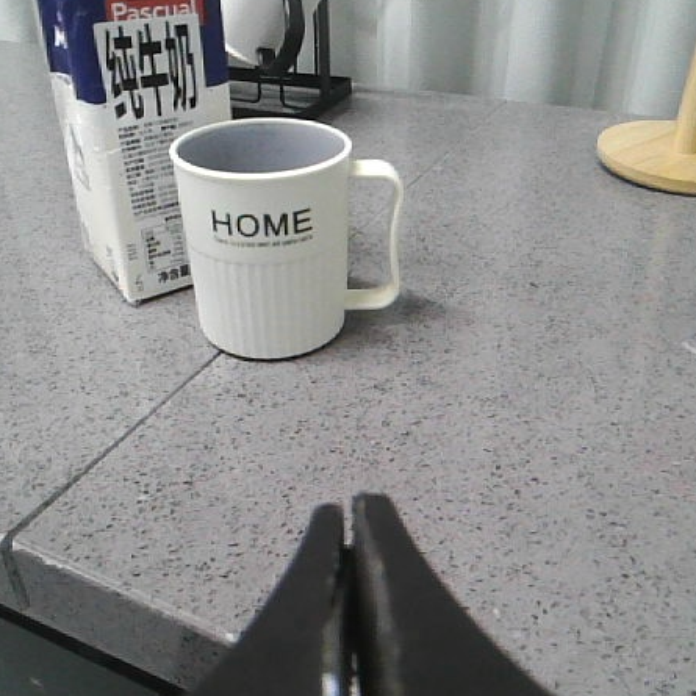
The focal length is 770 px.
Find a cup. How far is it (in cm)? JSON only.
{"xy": [269, 238], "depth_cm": 33.9}
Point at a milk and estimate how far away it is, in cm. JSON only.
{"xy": [143, 138], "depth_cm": 37.6}
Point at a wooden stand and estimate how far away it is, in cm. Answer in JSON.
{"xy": [688, 146], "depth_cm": 57.7}
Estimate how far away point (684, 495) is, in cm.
30.2
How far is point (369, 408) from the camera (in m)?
0.347
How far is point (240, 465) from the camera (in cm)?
31.7
